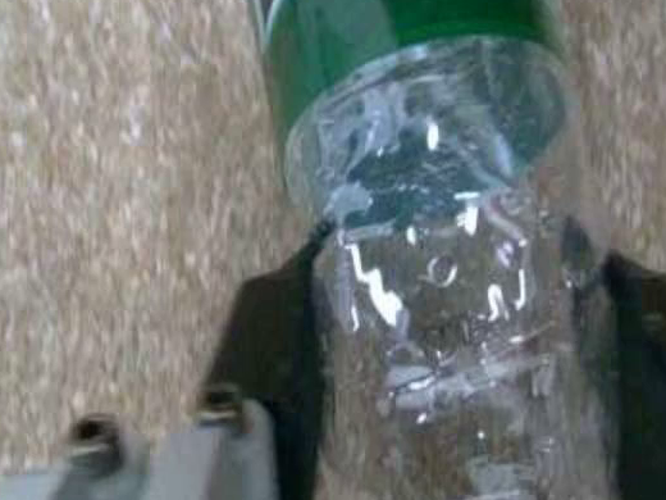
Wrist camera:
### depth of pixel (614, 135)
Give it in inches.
6.0 inches.

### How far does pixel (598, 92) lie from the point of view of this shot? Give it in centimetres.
15.4 centimetres.

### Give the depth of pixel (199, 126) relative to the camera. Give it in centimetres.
15.8 centimetres.

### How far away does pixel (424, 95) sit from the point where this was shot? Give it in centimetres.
10.2 centimetres.

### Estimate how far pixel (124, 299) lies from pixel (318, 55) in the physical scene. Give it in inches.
2.7 inches.

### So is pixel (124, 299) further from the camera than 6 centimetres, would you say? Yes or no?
Yes.

